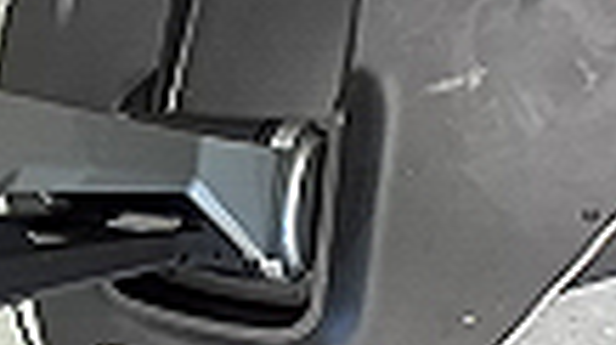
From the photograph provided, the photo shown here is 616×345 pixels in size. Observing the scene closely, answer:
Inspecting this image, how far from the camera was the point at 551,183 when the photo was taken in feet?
1.198

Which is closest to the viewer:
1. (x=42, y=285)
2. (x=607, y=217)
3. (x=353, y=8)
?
(x=42, y=285)

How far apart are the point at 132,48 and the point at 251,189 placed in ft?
0.911

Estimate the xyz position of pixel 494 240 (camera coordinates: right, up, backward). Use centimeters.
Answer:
(13.0, -4.8, -36.6)

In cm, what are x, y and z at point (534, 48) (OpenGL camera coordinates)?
(16.4, 9.0, -38.6)

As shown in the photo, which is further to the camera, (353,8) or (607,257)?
(353,8)

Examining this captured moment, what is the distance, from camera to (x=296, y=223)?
1.095 ft

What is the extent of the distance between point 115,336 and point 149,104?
0.224 m

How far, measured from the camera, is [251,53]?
49.1 cm

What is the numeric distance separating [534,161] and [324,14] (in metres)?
0.222

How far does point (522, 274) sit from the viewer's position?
1.172ft

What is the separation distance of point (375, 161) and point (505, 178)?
0.303 feet

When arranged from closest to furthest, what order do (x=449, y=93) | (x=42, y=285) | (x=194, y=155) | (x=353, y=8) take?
(x=42, y=285) < (x=194, y=155) < (x=449, y=93) < (x=353, y=8)

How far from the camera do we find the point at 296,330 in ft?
1.194

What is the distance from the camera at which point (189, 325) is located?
40.2 cm

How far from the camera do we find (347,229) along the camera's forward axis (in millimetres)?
386

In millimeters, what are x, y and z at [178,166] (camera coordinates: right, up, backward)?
(-63, 3, -245)

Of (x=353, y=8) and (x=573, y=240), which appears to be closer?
(x=573, y=240)

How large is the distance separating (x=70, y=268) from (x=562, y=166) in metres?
0.320

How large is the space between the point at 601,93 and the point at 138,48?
39.8 cm

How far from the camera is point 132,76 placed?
496 millimetres

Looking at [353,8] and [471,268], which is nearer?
[471,268]

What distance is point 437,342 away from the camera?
1.186ft
